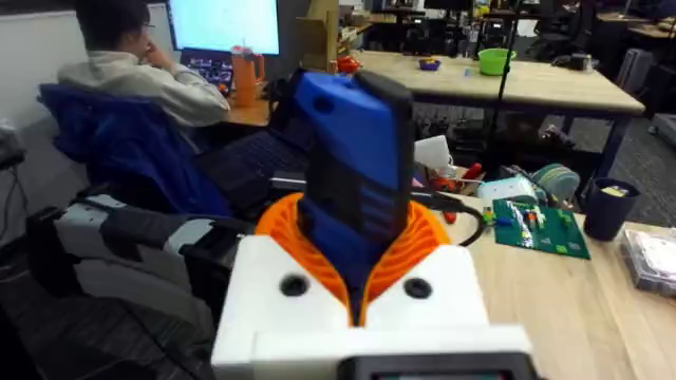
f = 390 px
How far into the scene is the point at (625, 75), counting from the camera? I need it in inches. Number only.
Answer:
169.1
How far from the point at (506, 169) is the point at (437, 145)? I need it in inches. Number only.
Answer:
7.9
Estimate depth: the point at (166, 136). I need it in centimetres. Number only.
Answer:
137.6
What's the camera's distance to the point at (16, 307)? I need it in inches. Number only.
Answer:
67.1
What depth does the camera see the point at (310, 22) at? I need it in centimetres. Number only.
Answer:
222.1
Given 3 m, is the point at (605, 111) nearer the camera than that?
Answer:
Yes
